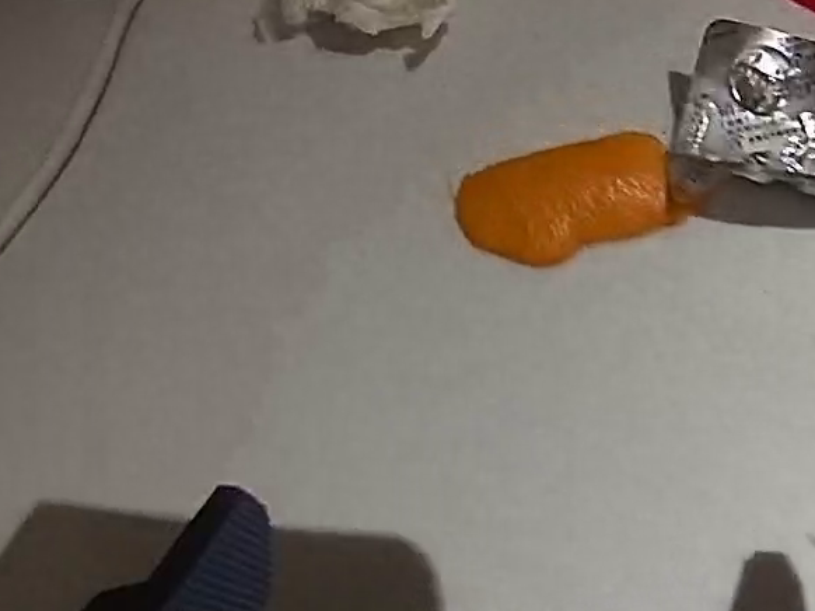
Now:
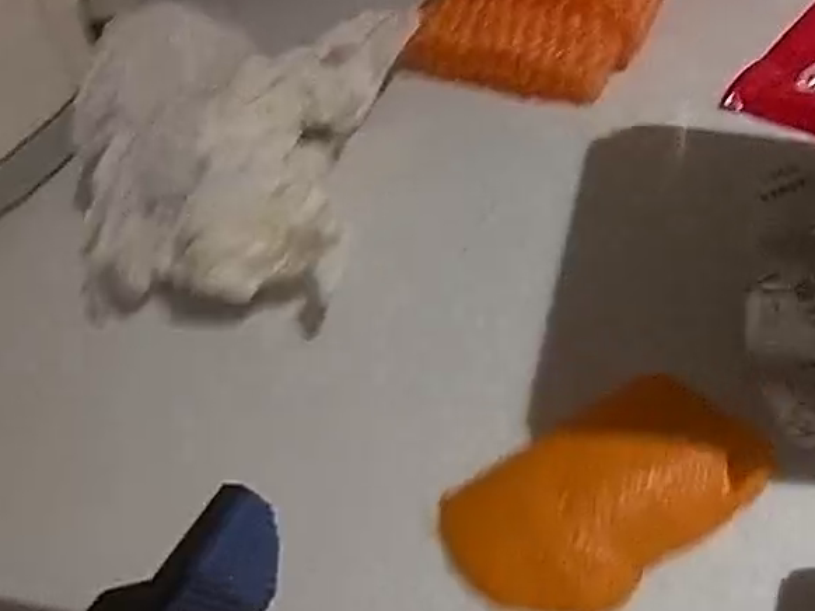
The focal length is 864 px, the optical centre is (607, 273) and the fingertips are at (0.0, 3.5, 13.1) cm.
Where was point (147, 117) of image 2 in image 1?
out of view
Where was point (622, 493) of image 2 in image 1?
[583, 190]
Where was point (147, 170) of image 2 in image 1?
out of view
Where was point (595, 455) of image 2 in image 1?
[573, 161]
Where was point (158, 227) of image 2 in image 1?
out of view
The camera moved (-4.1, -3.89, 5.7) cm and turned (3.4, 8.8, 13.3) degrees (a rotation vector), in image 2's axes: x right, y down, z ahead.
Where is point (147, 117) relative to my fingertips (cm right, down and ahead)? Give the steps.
Same point in image 1: out of view, so can't triangulate
Depth ≈ 18.5 cm
Right of the camera ≈ -11.1 cm
Down from the camera ≈ -3.8 cm
Offset = (right, down, depth) - fingertips = (-11.1, -3.8, 18.5) - (0.0, 3.5, 13.1) = (-11.1, -7.3, 5.4) cm
Between the fingers? no
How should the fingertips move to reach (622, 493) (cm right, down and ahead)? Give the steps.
Same point in image 1: (583, 190)
Lens distortion: small
Without the rotation = (583, 190) rotated by (-3.4, -8.8, -13.3) degrees = (437, 264)
Shift in y = 264 - 493 = -229 px
Pixels from centre = 264 - 273 = -9 px
Depth = (focal length · move down - pixels from centre · move ahead) / shift = (864 · (-3.89) - (-9) · 5.7) / (-229) = (-3360.96 - (-51.3)) / (-229) = -3309.66 / (-229) = 14.5 cm
Right of the camera = (x - centre x) · depth / focal length = (622 - 607) · 14.5 / 864 = 0.3 cm
Down from the camera = (y - centre y) · depth / focal length = (493 - 273) · 14.5 / 864 = 3.7 cm
Offset = (right, down, depth) - fingertips = (0.3, 3.7, 14.5) - (0.0, 3.5, 13.1) = (0.3, 0.2, 1.4) cm
Between the fingers? maybe
